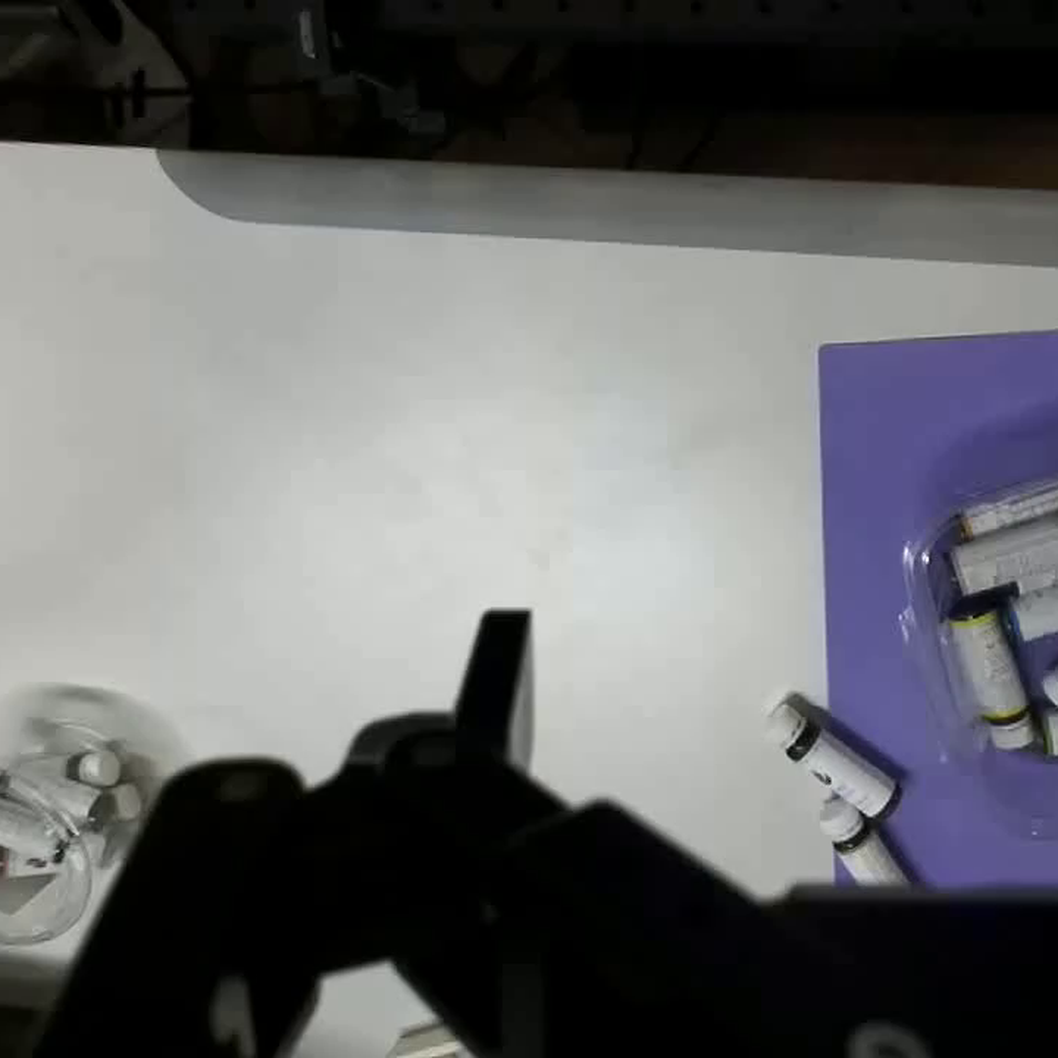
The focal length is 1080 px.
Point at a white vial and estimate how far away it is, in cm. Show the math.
Pixel: (845, 773)
Edge pixels: (772, 705), (885, 810)
Apparent size = √((885 - 772)² + (810 - 705)²) = 154 px
True size ≈ 8.1 cm
Depth = focal length · true size / apparent size = 1080 · 8.1 / 154 = 56.8 cm
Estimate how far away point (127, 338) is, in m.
0.600
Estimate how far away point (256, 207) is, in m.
0.569
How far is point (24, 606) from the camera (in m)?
0.657
